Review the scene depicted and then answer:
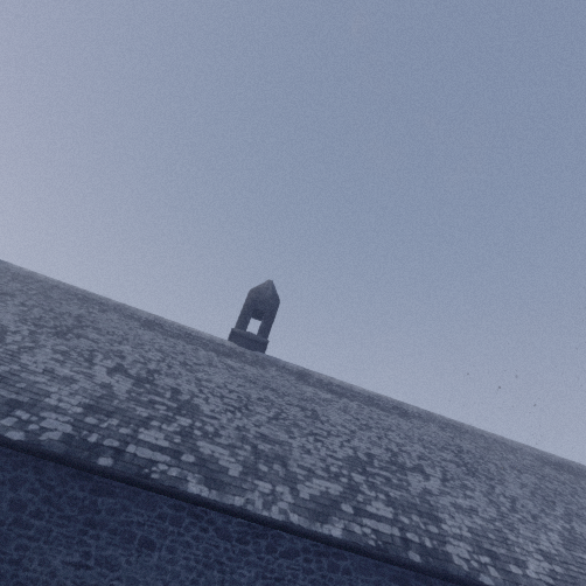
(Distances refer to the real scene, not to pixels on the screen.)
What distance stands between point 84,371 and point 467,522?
12604 mm

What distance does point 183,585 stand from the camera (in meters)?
7.92

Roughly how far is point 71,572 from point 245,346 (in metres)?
10.6

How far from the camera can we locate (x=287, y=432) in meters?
12.4

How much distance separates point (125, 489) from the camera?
8.50 metres

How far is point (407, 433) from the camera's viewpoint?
1538 centimetres

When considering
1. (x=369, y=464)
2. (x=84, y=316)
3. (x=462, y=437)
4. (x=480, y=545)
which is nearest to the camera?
(x=480, y=545)

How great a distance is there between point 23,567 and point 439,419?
1622cm

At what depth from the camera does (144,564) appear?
26.0ft

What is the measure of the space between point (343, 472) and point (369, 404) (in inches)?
232

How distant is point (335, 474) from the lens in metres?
11.1

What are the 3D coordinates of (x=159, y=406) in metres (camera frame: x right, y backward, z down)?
(-3.99, -11.19, 3.47)

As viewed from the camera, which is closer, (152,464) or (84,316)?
(152,464)

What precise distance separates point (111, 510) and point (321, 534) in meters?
4.85

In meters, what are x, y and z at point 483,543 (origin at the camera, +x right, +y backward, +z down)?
(5.57, -10.44, 7.33)

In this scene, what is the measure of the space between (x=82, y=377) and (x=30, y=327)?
10.8ft

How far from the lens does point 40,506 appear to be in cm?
803

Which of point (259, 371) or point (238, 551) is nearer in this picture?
point (238, 551)

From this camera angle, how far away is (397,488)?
451 inches

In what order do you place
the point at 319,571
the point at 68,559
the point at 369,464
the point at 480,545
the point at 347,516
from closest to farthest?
the point at 68,559, the point at 319,571, the point at 347,516, the point at 480,545, the point at 369,464

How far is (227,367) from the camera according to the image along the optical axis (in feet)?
50.6

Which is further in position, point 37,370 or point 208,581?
point 37,370

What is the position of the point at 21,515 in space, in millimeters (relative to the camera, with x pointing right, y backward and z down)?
(-5734, -7886, 4746)
